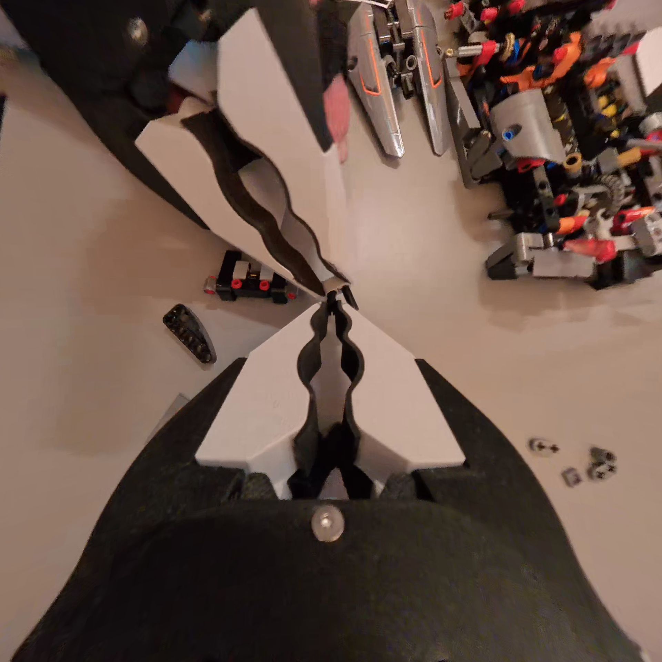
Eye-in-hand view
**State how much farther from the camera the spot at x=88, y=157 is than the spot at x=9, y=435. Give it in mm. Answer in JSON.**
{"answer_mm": 31}

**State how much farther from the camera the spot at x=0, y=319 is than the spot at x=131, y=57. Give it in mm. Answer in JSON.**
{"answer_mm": 82}

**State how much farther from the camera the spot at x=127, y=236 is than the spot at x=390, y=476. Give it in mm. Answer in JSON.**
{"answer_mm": 113}

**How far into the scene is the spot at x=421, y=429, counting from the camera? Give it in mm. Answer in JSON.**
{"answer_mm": 71}

